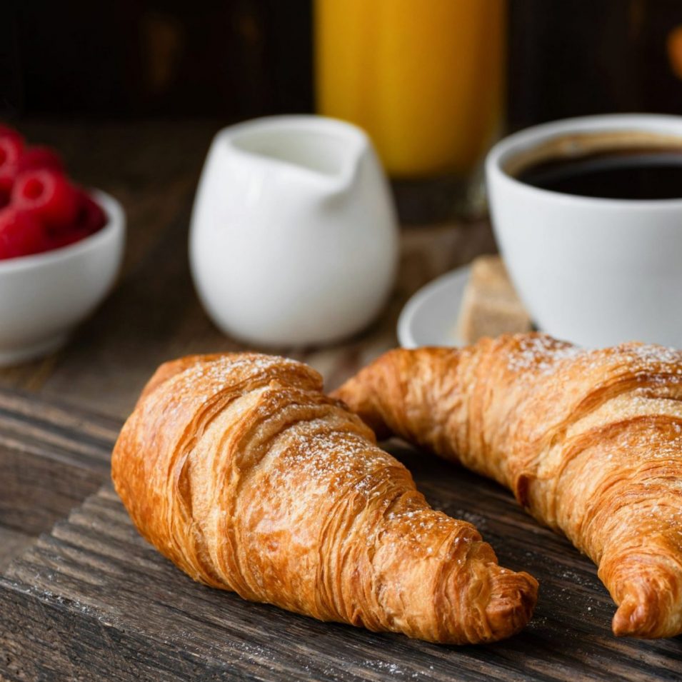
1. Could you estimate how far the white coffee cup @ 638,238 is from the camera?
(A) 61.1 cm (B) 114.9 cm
A
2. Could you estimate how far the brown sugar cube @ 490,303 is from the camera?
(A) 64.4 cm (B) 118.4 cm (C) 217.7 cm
A
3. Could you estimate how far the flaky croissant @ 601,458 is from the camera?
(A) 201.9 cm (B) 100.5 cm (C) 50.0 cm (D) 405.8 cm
C
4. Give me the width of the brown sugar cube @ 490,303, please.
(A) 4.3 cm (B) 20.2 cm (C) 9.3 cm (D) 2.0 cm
D
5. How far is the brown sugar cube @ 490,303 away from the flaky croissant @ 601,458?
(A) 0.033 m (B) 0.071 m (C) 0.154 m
C
